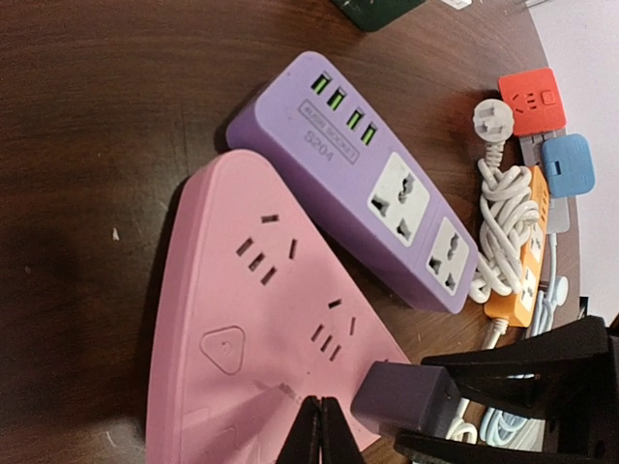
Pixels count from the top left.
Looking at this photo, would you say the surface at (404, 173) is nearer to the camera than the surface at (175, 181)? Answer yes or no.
no

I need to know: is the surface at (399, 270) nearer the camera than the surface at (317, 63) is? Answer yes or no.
no

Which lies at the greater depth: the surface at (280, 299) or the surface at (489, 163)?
Probably the surface at (489, 163).

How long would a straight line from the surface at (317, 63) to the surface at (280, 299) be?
That's roughly 3.8 inches.

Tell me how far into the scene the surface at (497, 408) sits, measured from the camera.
That's 5.0 inches.

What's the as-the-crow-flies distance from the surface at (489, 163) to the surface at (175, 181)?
I'd say 9.3 inches.

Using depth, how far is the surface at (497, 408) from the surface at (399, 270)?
My estimate is 3.4 inches.

